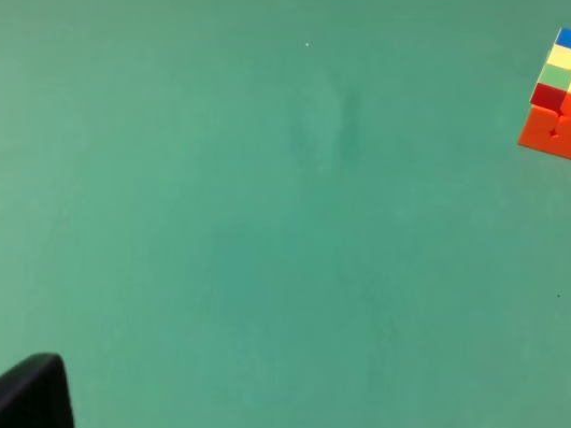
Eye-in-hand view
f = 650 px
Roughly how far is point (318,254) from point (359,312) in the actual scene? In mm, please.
45 mm
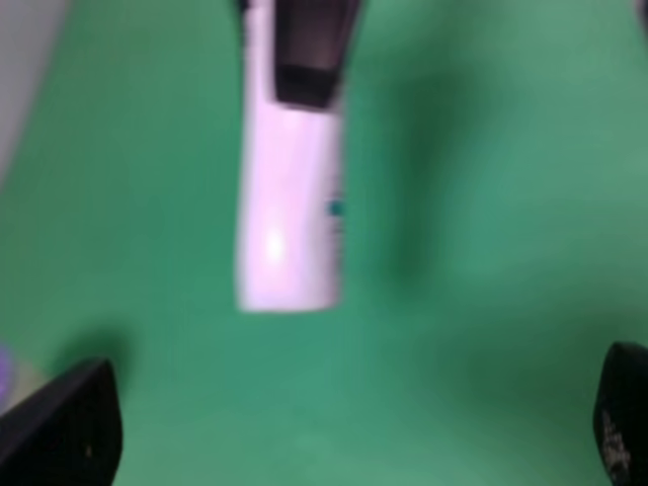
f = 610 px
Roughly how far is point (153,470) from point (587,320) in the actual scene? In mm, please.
277 mm
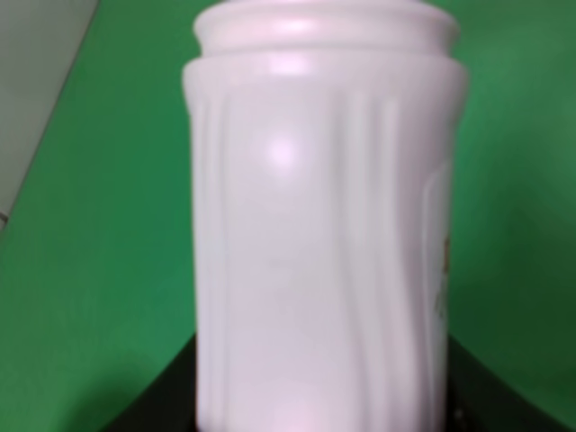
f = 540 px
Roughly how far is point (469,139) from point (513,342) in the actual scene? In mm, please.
109 mm
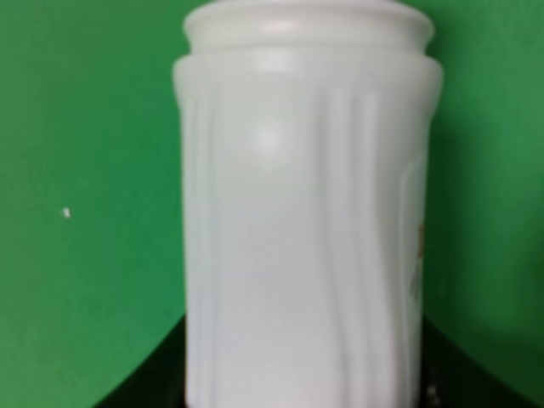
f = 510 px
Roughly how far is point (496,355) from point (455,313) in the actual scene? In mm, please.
14 mm
